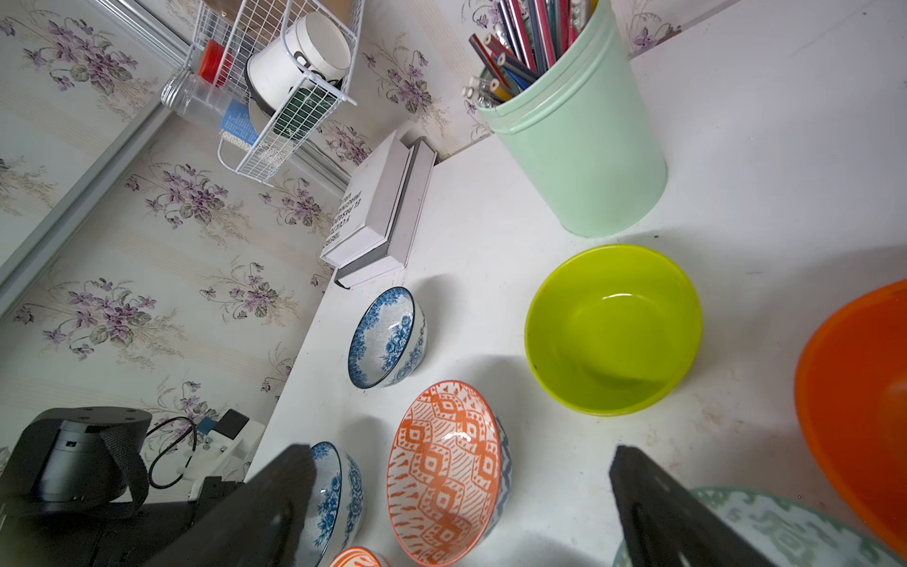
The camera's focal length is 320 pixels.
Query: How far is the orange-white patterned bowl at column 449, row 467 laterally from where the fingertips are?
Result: Should be 8 millimeters to the left.
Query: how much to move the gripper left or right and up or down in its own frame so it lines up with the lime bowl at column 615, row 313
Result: The alignment correction needed for the lime bowl at column 615, row 313 in the gripper's own frame is 121 millimeters to the right and 42 millimeters down.
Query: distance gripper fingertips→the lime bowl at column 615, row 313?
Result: The gap is 196 millimeters.
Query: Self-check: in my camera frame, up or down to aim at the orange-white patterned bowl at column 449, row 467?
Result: Camera frame says down.
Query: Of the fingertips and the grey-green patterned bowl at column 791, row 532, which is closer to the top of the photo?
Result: The fingertips are nearer the top of the photo than the grey-green patterned bowl at column 791, row 532.
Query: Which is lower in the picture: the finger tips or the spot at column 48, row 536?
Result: The spot at column 48, row 536 is lower in the picture.
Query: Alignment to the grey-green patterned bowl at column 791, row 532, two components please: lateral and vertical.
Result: Just 136 millimeters to the right and 55 millimeters down.
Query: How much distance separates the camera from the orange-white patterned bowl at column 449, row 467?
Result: I'd estimate 282 millimeters.
